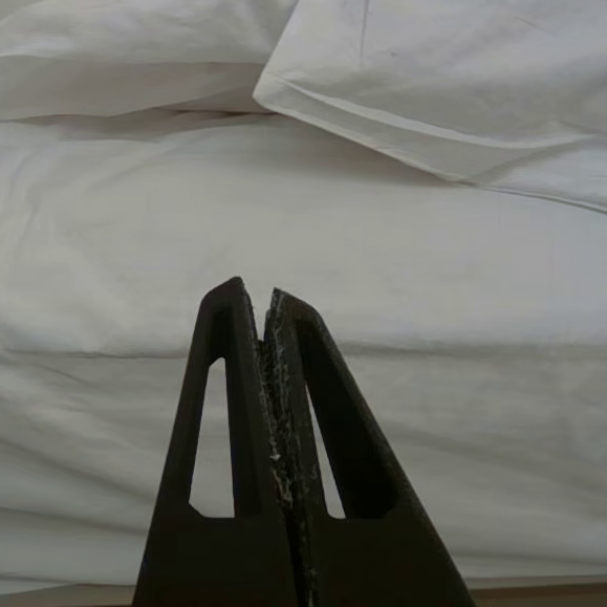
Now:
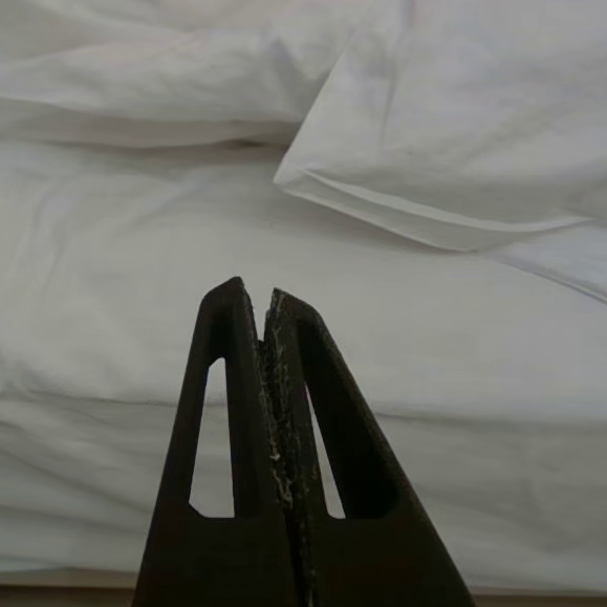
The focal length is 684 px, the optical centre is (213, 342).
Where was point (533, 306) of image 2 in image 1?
[544, 228]
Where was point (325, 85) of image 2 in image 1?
[299, 3]
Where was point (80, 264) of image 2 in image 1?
[58, 218]
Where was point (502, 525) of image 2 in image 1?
[543, 485]
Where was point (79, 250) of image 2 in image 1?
[56, 205]
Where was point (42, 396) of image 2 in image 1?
[21, 356]
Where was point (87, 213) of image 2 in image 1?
[64, 174]
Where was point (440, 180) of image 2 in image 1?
[429, 84]
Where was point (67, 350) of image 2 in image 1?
[46, 302]
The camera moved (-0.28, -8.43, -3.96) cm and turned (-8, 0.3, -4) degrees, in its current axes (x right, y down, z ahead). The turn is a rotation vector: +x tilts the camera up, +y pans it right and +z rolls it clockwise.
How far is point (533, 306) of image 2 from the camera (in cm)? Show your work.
Match in image 1: (544, 228)
Lens distortion: small
Corrected for the turn = (544, 228) rotated by (8, -0.3, 4) degrees = (561, 152)
Parallax in y = 152 − 306 = -154 px
Pixels from centre = 152 − 342 = -190 px
Depth = (focal length × move down − pixels from centre × move ahead) / parallax = (684 × (-8.43) − (-190) × (-3.96)) / (-154) = (-5766.12 − 752.4) / (-154) = -6518.52 / (-154) = 42.3 cm
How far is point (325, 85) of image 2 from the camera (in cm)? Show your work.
Match in image 1: (299, 3)
Lens distortion: small
Corrected for the turn = (299, 3) rotated by (8, -0.3, 4) degrees = (331, -118)
Parallax in y = -118 − 85 = -203 px
Pixels from centre = -118 − 342 = -460 px
Depth = (focal length × move down − pixels from centre × move ahead) / parallax = (684 × (-8.43) − (-460) × (-3.96)) / (-203) = (-5766.12 − 1821.6) / (-203) = -7587.72 / (-203) = 37.4 cm
